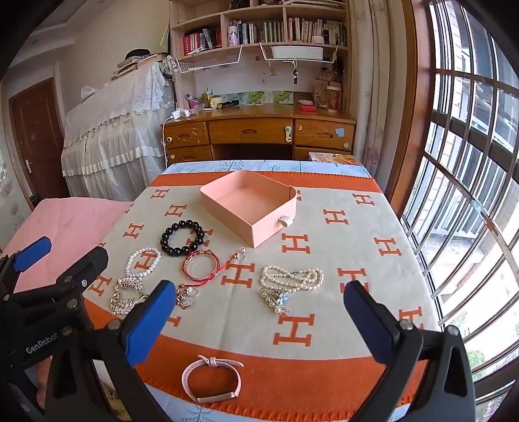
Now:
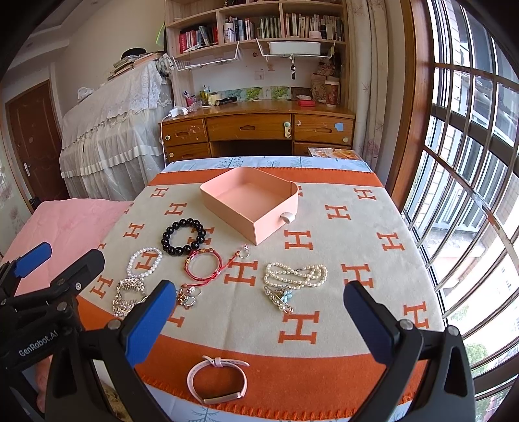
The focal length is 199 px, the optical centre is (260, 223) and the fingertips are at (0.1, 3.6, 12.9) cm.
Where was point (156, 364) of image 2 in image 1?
[153, 363]
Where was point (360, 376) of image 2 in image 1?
[354, 379]
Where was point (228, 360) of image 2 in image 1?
[223, 360]
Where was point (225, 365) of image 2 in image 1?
[220, 365]
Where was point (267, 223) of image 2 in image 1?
[265, 226]
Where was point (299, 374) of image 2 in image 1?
[293, 375]
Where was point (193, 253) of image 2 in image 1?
[191, 254]
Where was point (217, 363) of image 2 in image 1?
[211, 362]
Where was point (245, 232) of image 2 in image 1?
[243, 235]
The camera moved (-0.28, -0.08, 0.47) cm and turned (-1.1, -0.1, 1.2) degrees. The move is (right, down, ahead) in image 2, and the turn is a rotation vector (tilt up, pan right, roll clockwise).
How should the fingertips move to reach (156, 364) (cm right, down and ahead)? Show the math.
In image 1: (153, 363)
Lens distortion: too large to triangulate
Estimated depth ≈ 18.0 cm
Right of the camera ≈ -13.3 cm
Down from the camera ≈ 18.0 cm
Offset = (right, down, depth) - fingertips = (-13.3, 18.0, 18.0) - (0.1, 3.6, 12.9) = (-13.4, 14.4, 5.1) cm
If I closed now, would that point be between the fingertips? no
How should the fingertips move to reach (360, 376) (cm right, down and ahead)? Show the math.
In image 1: (354, 379)
Lens distortion: too large to triangulate
Estimated depth ≈ 15.7 cm
Right of the camera ≈ 11.7 cm
Down from the camera ≈ 17.7 cm
Offset = (right, down, depth) - fingertips = (11.7, 17.7, 15.7) - (0.1, 3.6, 12.9) = (11.6, 14.1, 2.8) cm
If I closed now, would that point be between the fingertips? no
